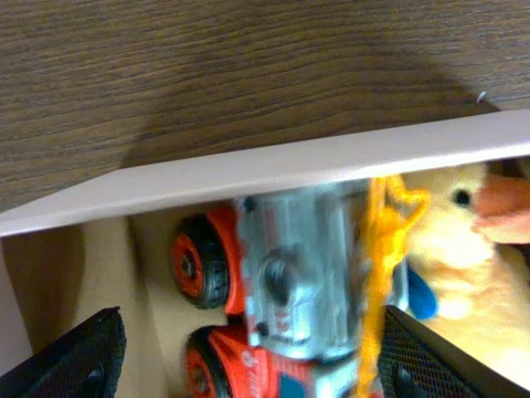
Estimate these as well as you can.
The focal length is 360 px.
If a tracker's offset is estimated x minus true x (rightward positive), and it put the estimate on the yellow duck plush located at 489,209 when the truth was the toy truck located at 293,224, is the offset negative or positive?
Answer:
positive
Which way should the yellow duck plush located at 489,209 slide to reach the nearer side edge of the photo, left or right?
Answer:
right
